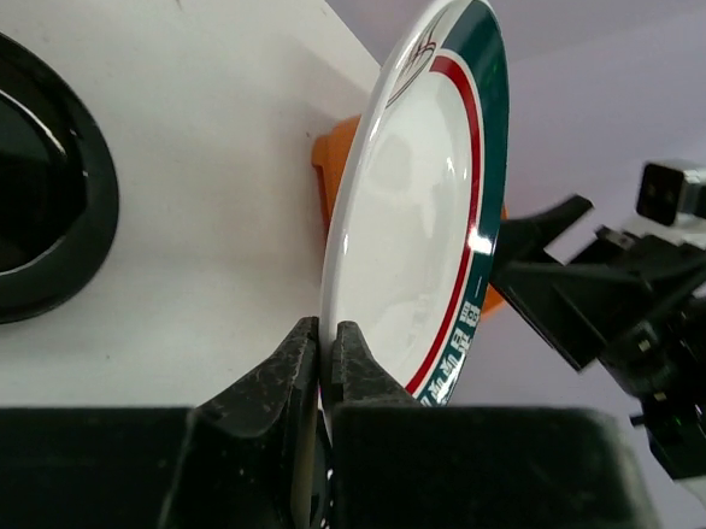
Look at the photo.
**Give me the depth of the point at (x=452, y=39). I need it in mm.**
180

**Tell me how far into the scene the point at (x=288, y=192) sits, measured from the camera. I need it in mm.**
509

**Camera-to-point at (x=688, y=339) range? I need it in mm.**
317

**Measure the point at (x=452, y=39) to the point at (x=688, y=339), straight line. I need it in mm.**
269

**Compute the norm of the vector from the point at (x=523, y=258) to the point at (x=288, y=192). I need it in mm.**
254

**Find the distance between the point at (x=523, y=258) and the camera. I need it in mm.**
374

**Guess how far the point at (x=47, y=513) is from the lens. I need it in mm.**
29

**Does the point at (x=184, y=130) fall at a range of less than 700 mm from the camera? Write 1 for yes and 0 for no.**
1

